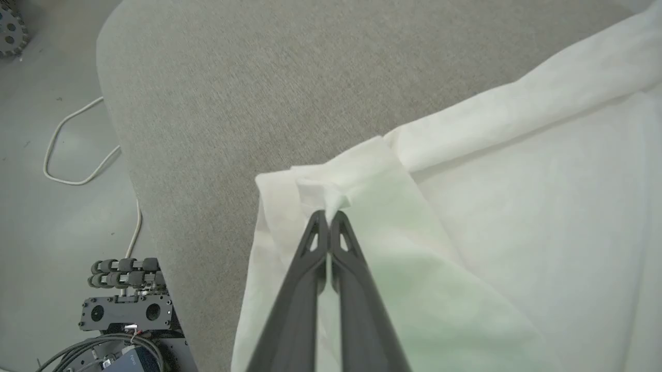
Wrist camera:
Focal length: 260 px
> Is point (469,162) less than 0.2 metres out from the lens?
Yep
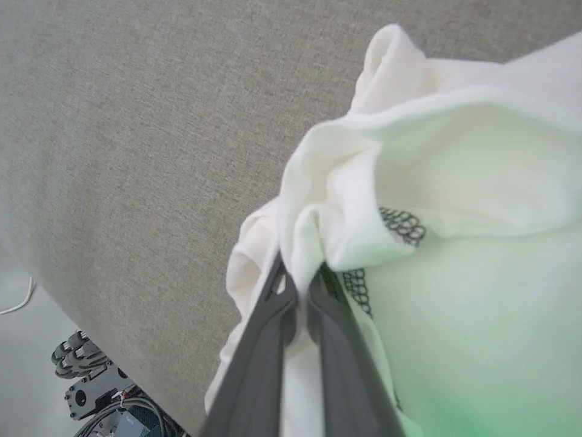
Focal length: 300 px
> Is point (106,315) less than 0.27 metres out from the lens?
Yep
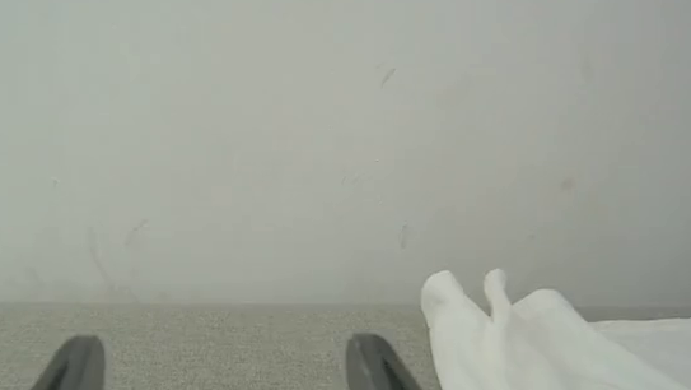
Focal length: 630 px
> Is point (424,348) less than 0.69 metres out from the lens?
Yep
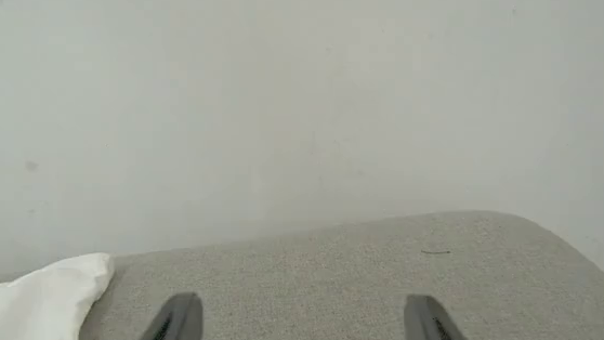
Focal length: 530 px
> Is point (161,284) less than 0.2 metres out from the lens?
Nope
